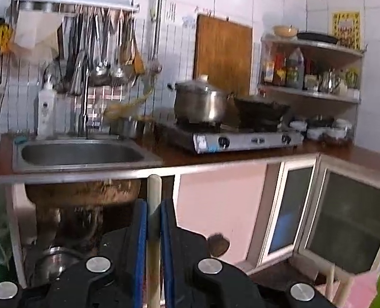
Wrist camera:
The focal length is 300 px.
Q1. How far away from the viewer does the long pale wooden stick handle at (153, 291) sit? Answer in metres.
A1. Somewhere near 0.10 metres.

Q2. Range to the steel sink at (81, 154)? Answer in metres.
A2. Depth: 1.05 metres.

Q3. Camera distance of the pot at (201, 103)? Answer in metres.
A3. Its depth is about 1.25 metres.

